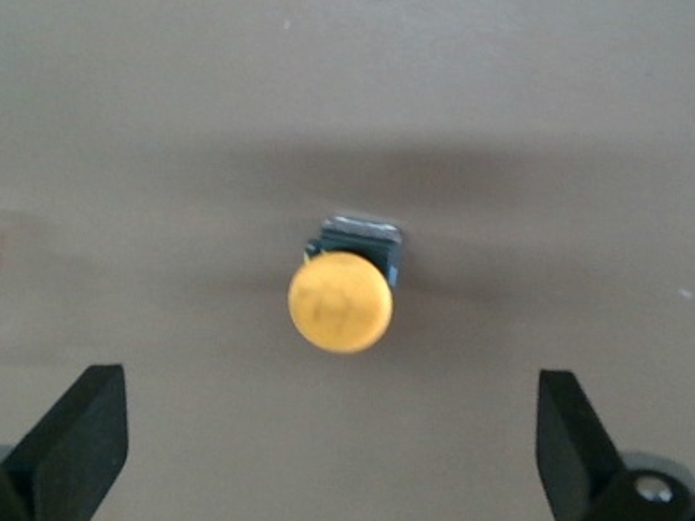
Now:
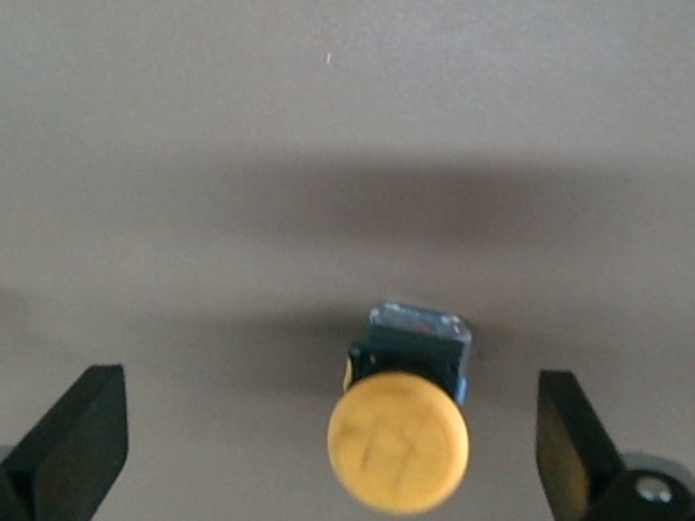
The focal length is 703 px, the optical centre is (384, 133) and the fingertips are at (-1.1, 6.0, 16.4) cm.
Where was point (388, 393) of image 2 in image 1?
[331, 264]
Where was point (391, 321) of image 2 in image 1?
[340, 227]
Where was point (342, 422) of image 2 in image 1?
[299, 287]
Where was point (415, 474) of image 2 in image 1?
[352, 323]
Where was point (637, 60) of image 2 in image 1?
[527, 22]
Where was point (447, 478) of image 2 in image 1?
[376, 324]
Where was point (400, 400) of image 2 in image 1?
[341, 270]
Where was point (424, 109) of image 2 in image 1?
[363, 64]
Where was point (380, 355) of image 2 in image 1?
[330, 248]
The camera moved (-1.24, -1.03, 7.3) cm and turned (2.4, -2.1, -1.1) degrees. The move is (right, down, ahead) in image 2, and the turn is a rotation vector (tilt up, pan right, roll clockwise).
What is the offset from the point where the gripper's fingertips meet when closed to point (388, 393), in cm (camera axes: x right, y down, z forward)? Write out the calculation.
In image 1: (331, 264)
Lens distortion: small
Corrected for the turn = (331, 264) rotated by (-2.4, 2.1, 1.1) degrees = (354, 294)
Disparity in y = 294 - 393 = -99 px
Pixels from centre = 294 - 133 = 161 px
Depth = (focal length * move down - pixels from centre * move ahead) / disparity = (703 * (-1.03) - 161 * 7.3) / (-99) = (-724.09 - 1175.3) / (-99) = -1899.39 / (-99) = 19.2 cm
Right of the camera = (x - centre x) * depth / focal length = (388 - 384) * 19.2 / 703 = 0.1 cm
Down from the camera = (y - centre y) * depth / focal length = (393 - 133) * 19.2 / 703 = 7.1 cm
Offset = (right, down, depth) - fingertips = (0.1, 7.1, 19.2) - (-1.1, 6.0, 16.4) = (1.2, 1.1, 2.8) cm
Between the fingers? no
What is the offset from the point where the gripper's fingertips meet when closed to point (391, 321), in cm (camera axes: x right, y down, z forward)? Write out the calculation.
In image 1: (340, 227)
Lens distortion: small
Corrected for the turn = (340, 227) rotated by (-2.4, 2.1, 1.1) degrees = (364, 256)
Disparity in y = 256 - 321 = -65 px
Pixels from centre = 256 - 133 = 123 px
Depth = (focal length * move down - pixels from centre * move ahead) / disparity = (703 * (-1.03) - 123 * 7.3) / (-65) = (-724.09 - 897.9) / (-65) = -1621.99 / (-65) = 25.0 cm
Right of the camera = (x - centre x) * depth / focal length = (391 - 384) * 25.0 / 703 = 0.2 cm
Down from the camera = (y - centre y) * depth / focal length = (321 - 133) * 25.0 / 703 = 6.7 cm
Offset = (right, down, depth) - fingertips = (0.2, 6.7, 25.0) - (-1.1, 6.0, 16.4) = (1.3, 0.7, 8.6) cm
Between the fingers? no
